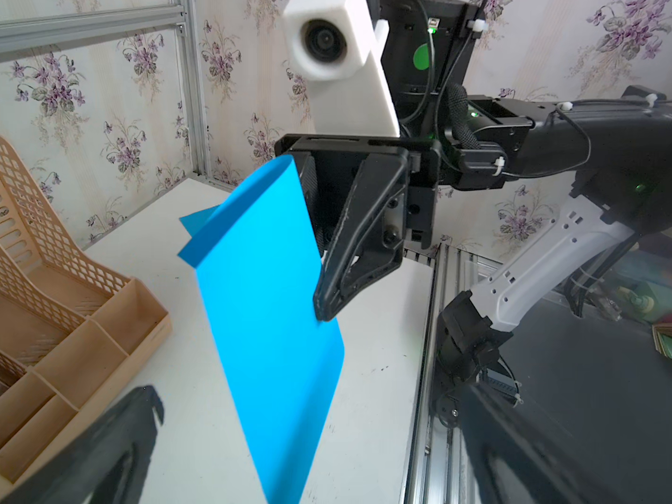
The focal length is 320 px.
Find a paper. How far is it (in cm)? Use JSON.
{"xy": [252, 255], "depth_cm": 9.2}
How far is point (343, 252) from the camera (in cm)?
14.1
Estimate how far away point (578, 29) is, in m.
0.536
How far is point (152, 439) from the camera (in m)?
0.095
